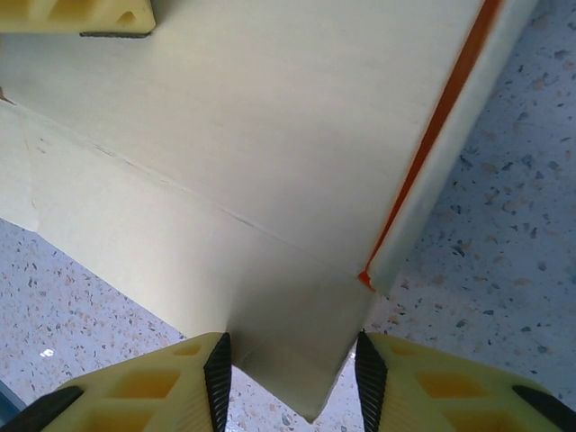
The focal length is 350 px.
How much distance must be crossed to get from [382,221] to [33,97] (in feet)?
0.400

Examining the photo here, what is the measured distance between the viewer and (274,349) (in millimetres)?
92

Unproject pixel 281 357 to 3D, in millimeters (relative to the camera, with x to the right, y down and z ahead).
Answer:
(-2, 36, 92)

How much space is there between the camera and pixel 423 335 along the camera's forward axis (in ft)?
0.354

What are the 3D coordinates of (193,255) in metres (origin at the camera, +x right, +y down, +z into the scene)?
(-0.027, 0.010, 0.099)

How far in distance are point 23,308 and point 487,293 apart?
22.2 centimetres

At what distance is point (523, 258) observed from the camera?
96mm

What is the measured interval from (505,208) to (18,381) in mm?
252

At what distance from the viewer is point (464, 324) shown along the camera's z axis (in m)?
0.103

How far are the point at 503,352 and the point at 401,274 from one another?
0.114ft

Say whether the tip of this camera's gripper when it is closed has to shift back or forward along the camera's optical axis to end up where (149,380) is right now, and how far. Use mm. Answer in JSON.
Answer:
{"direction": "back", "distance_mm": 24}

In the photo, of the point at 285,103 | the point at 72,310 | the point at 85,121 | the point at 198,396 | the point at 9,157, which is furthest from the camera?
the point at 72,310

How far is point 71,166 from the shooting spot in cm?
11.5

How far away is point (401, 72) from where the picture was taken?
74mm

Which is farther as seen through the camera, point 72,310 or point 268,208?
point 72,310

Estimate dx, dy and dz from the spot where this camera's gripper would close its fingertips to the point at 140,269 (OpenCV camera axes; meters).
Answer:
(-0.047, -0.019, 0.015)

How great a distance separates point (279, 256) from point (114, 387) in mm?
44

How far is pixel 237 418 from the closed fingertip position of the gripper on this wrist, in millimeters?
66

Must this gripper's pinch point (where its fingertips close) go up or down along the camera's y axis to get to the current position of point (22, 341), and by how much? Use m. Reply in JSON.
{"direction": "down", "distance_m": 0.033}

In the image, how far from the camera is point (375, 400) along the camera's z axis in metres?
0.076

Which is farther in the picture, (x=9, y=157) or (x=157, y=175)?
(x=9, y=157)

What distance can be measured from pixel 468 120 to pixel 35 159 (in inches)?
5.39

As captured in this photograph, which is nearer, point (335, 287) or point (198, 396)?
point (198, 396)

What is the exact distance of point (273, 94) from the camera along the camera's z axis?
0.085 metres

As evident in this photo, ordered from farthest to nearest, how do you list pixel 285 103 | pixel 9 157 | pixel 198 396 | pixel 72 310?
pixel 72 310 → pixel 9 157 → pixel 285 103 → pixel 198 396

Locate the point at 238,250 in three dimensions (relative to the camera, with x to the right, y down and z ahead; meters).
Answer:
(-0.013, 0.008, 0.093)

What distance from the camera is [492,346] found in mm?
101
